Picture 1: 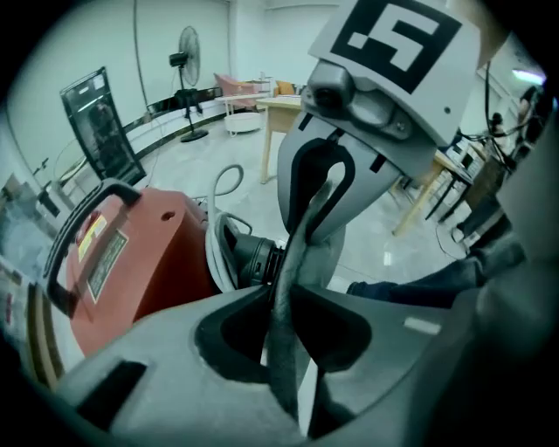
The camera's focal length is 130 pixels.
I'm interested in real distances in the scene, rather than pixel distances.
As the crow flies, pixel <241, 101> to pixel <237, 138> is 43.2 inches.
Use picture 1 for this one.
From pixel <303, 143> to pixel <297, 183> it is 1.5 inches.
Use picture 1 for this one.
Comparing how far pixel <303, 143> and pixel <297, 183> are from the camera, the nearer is pixel <303, 143>.
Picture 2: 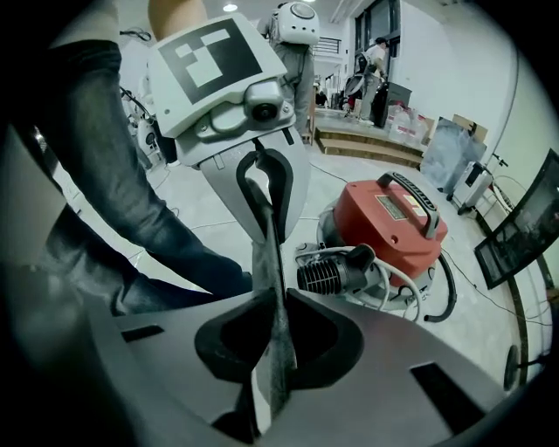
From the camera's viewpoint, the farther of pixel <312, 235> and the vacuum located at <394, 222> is pixel <312, 235>.
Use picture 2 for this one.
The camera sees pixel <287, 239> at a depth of 27.9 inches.
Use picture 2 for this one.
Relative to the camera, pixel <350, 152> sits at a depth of 53.7 inches.
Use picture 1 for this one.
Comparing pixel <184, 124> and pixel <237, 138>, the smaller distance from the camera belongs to pixel <237, 138>.
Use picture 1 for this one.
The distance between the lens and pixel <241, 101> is 67.7 inches.
